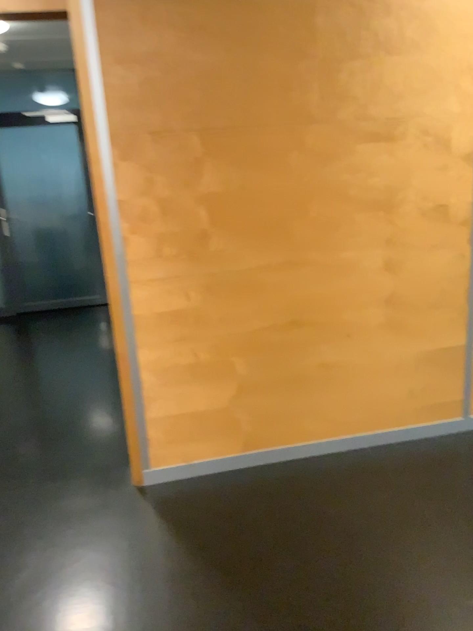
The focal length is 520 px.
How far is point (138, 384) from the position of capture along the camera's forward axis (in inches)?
91.7

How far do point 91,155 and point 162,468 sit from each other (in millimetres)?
1431

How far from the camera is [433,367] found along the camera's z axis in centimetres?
265

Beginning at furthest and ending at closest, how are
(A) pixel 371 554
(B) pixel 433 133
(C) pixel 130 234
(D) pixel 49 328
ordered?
(D) pixel 49 328
(B) pixel 433 133
(C) pixel 130 234
(A) pixel 371 554

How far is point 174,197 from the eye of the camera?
2.17 meters

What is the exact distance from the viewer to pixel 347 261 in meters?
2.41

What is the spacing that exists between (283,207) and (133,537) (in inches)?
58.7

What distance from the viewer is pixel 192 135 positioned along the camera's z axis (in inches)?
83.5

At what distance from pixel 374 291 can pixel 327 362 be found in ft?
1.33

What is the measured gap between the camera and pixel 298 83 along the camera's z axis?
7.07ft

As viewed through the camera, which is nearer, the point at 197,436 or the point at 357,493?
the point at 357,493

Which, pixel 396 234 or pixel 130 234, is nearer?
pixel 130 234

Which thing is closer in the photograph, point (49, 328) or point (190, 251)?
point (190, 251)

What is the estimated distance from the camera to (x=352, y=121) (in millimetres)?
2244

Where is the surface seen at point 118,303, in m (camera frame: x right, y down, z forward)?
(-0.50, -0.02, 2.23)

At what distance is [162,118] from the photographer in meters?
2.08

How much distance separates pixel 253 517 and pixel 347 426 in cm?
74

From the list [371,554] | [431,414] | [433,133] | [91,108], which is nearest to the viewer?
[371,554]

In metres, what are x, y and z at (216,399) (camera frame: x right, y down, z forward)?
(-0.09, 0.42, 2.44)

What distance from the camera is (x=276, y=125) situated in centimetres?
218

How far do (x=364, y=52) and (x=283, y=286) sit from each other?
1.03 metres

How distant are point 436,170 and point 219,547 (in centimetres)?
186

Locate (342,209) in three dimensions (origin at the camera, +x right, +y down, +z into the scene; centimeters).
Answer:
(48, -44, 234)
